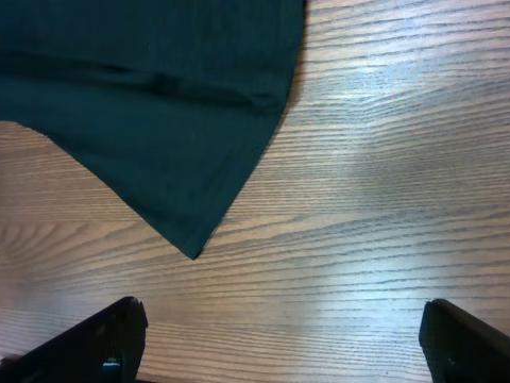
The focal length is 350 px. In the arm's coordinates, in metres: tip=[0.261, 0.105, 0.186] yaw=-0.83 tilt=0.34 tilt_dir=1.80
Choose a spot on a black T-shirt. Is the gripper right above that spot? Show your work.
Black T-shirt: at (148, 80)
Going straight down, the gripper lands at: (357, 172)
Gap right in the picture ≈ -0.195 m
Gap up in the picture ≈ 0.073 m
Picture right, in the arm's axes = (cos(yaw), sin(yaw)) = (cos(-0.83), sin(-0.83)) = (0.675, -0.738)
Picture up, in the arm's axes = (-sin(yaw), cos(yaw)) = (0.738, 0.675)
Move = gap right * picture right + gap up * picture up = -0.195 * (0.675, -0.738) + 0.073 * (0.738, 0.675) = (-0.078, 0.193) m
Goal = tip + move = (0.261, 0.105) + (-0.078, 0.193) = (0.183, 0.298) m
Distance to move = sqrt((-0.078)^2 + 0.193^2) = 0.208 m
Lined up (within 0.02 m)? 0.208 >= 0.02, so no
